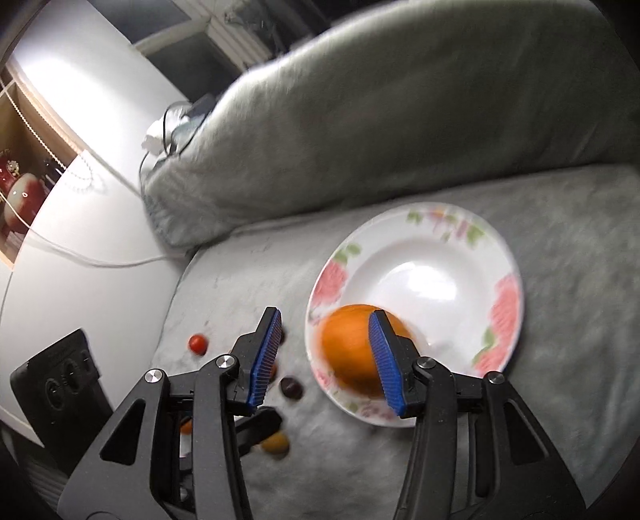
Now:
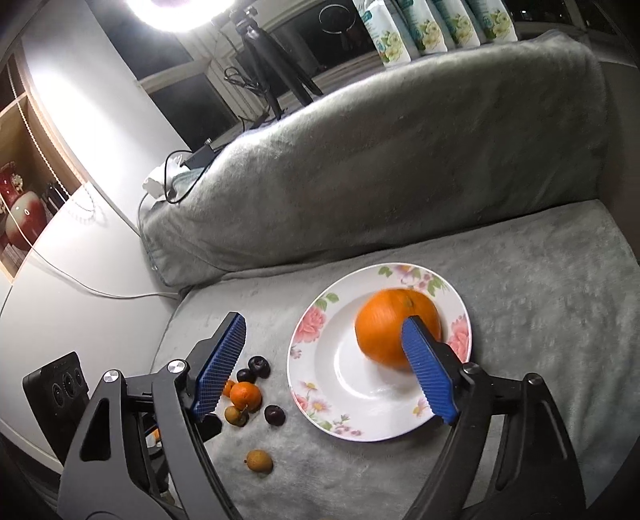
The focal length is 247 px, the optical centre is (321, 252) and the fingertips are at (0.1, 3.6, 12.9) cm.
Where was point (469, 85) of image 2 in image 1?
[508, 18]
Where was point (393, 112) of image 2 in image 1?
[426, 38]
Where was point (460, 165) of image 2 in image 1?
[499, 103]
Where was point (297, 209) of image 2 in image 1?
[314, 149]
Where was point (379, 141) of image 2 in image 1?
[409, 69]
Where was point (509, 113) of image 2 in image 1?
[551, 54]
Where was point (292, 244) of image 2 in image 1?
[307, 190]
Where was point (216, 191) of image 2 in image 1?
[219, 136]
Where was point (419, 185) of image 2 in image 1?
[454, 122]
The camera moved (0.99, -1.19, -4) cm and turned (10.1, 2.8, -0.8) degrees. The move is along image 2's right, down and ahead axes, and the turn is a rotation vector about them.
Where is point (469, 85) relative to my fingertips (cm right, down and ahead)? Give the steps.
Match in image 1: (508, 18)
Lens distortion: too large to triangulate
Depth ≈ 15.5 cm
Right of the camera ≈ 13.4 cm
Down from the camera ≈ -15.1 cm
Offset = (right, down, depth) - fingertips = (13.4, -15.1, 15.5) - (0.1, 3.6, 12.9) = (13.3, -18.7, 2.6) cm
Is that point where the fingertips would close? no
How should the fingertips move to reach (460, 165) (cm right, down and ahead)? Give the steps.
Match in image 1: (499, 103)
Lens distortion: too large to triangulate
Depth ≈ 21.6 cm
Right of the camera ≈ 14.4 cm
Down from the camera ≈ -9.1 cm
Offset = (right, down, depth) - fingertips = (14.4, -9.1, 21.6) - (0.1, 3.6, 12.9) = (14.3, -12.7, 8.7) cm
Is that point where the fingertips would close? no
